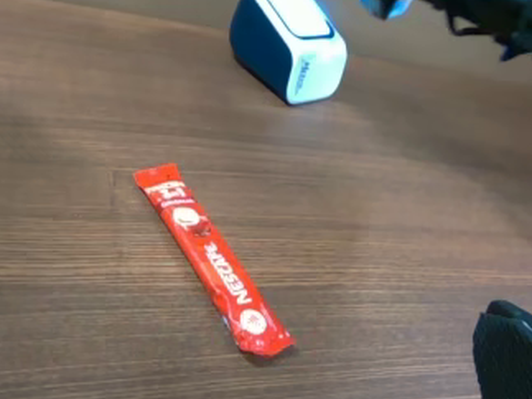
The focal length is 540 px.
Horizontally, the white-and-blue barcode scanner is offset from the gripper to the right.
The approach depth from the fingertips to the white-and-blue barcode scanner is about 43.7 cm.
